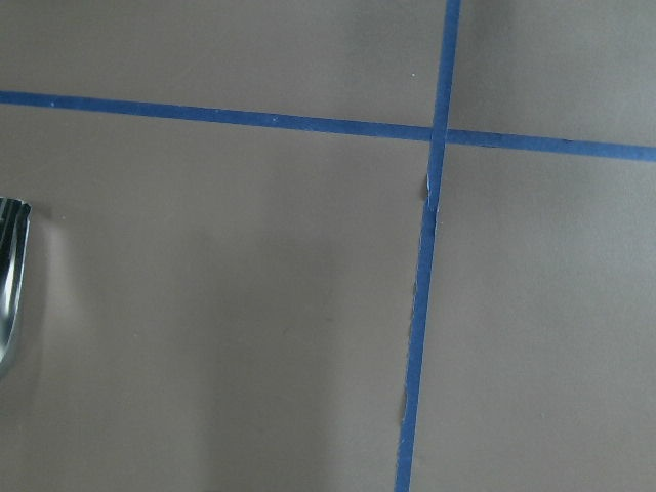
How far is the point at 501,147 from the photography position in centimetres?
33.2

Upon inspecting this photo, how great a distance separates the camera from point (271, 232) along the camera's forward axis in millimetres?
341

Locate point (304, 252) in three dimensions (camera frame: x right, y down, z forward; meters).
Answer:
(-0.017, 0.006, 0.339)

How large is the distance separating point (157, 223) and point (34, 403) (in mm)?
161

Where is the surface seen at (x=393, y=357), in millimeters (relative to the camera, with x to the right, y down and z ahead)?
(45, 79, 331)

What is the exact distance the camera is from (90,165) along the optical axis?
0.352m

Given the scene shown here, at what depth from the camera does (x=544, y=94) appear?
331mm

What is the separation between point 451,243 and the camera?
1.089 feet

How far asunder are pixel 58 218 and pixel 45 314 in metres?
0.071

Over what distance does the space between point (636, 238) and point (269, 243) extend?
0.254 meters

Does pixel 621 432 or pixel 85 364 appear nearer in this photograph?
pixel 621 432

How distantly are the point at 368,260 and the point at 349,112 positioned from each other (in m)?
0.107

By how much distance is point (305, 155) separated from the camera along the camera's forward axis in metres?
0.341

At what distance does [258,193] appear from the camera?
1.123 ft

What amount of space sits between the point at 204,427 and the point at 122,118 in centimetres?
23.4

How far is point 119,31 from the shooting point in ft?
1.161

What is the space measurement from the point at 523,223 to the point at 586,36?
0.457ft

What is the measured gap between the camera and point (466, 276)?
0.330 metres

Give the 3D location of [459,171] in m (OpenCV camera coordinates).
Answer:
(0.092, -0.051, 0.333)
